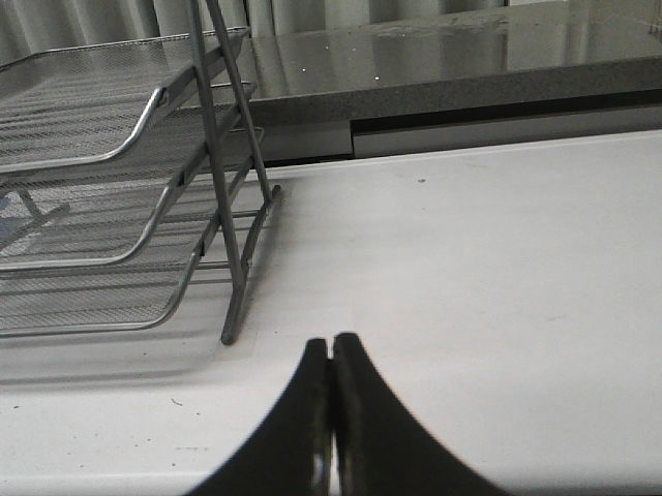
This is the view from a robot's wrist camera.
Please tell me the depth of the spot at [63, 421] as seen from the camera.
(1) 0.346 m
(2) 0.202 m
(1) 0.346 m
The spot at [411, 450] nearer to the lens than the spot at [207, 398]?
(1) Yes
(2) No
(1) Yes
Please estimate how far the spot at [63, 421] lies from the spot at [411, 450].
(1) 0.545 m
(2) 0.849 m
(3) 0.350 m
(3) 0.350 m
